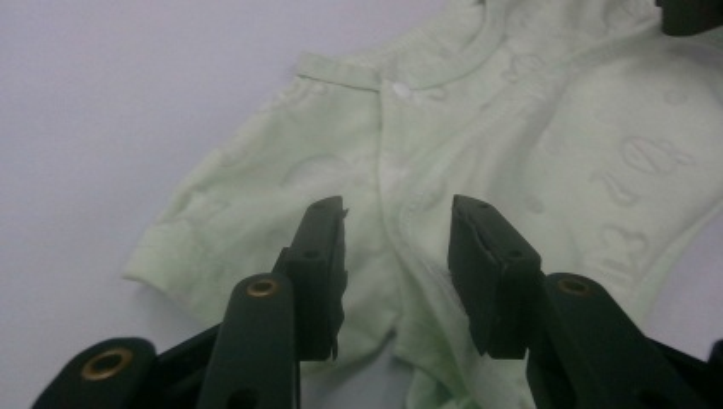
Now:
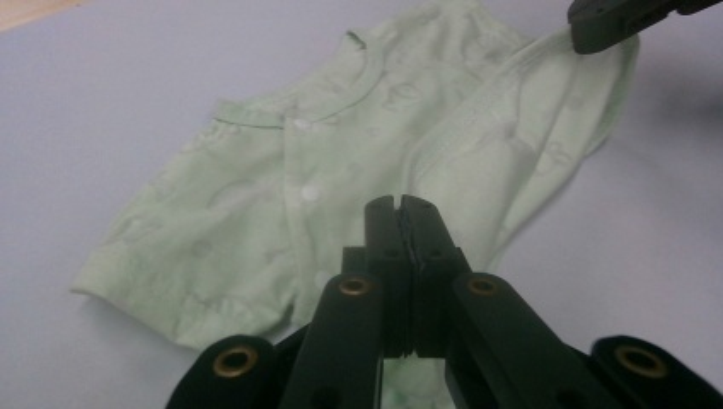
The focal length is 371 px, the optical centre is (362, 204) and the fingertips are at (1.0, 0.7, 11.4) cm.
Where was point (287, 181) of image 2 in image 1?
[383, 160]
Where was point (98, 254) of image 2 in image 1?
[155, 234]
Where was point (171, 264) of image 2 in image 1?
[241, 257]
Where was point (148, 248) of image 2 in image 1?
[215, 234]
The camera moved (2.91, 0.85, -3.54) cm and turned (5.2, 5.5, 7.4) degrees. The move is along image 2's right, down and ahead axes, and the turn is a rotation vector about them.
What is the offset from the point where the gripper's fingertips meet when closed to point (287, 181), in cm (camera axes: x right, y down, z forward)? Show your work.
Match in image 1: (383, 160)
Lens distortion: small
With the camera's turn undone = (383, 160) rotated by (-5.2, -5.5, -7.4) degrees = (344, 194)
Shift in x = 344 - 287 = 57 px
Pixels from centre = 344 - 362 = -18 px
Depth = (focal length · move right - pixels from centre · move ahead) / shift = (371 · 2.91 - (-18) · (-3.54)) / 57 = (1079.61 - 63.72) / 57 = 1015.89 / 57 = 17.8 cm
Right of the camera = (x - centre x) · depth / focal length = (287 - 362) · 17.8 / 371 = -3.6 cm
Down from the camera = (y - centre y) · depth / focal length = (181 - 204) · 17.8 / 371 = -1.1 cm
Offset = (right, down, depth) - fingertips = (-3.6, -1.1, 17.8) - (1.0, 0.7, 11.4) = (-4.6, -1.8, 6.4) cm
Between the fingers? no
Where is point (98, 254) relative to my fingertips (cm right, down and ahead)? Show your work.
Match in image 1: (155, 234)
Lens distortion: small
With the camera's turn undone = (155, 234) rotated by (-5.2, -5.5, -7.4) degrees = (110, 302)
Shift in y = 302 - 254 = 48 px
Pixels from centre = 302 - 204 = 98 px
Depth = (focal length · move down - pixels from centre · move ahead) / shift = (371 · 0.85 - 98 · (-3.54)) / 48 = (315.35 - (-346.92)) / 48 = 662.27 / 48 = 13.8 cm
Right of the camera = (x - centre x) · depth / focal length = (98 - 362) · 13.8 / 371 = -9.8 cm
Down from the camera = (y - centre y) · depth / focal length = (254 - 204) · 13.8 / 371 = 1.9 cm
Offset = (right, down, depth) - fingertips = (-9.8, 1.9, 13.8) - (1.0, 0.7, 11.4) = (-10.8, 1.2, 2.4) cm
Between the fingers? no
